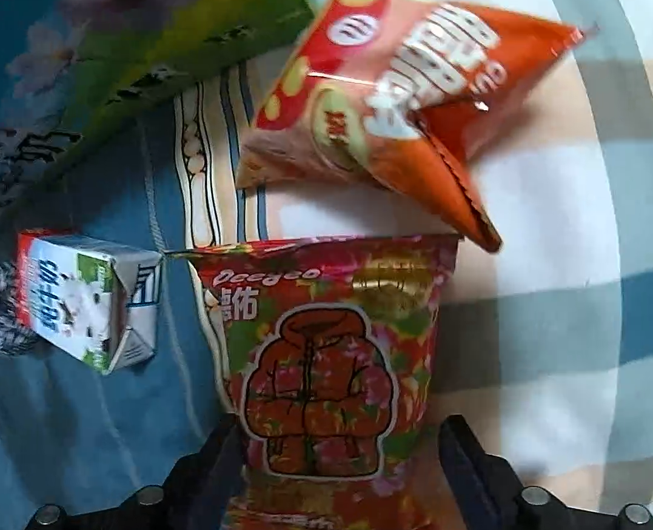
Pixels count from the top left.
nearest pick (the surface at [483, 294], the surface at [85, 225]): the surface at [483, 294]
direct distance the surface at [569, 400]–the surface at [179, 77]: 23.8 centimeters
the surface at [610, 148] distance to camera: 12.4 centimeters
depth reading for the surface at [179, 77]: 15.5 centimeters
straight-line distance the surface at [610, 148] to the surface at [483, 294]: 9.2 centimeters
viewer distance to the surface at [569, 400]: 13.6 centimeters
